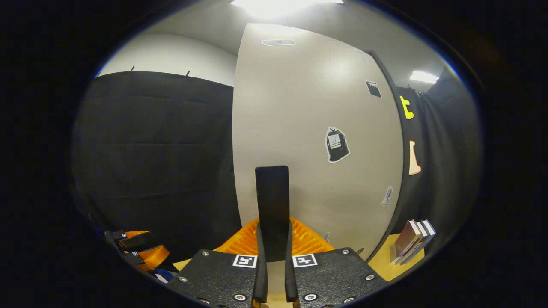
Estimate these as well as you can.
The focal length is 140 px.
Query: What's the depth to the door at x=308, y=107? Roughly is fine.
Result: 15 cm.
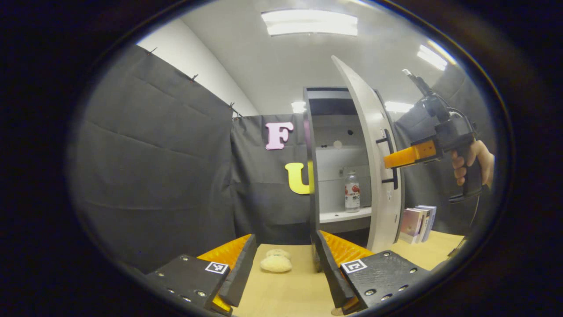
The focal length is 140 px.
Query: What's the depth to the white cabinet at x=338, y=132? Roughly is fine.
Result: 83 cm.
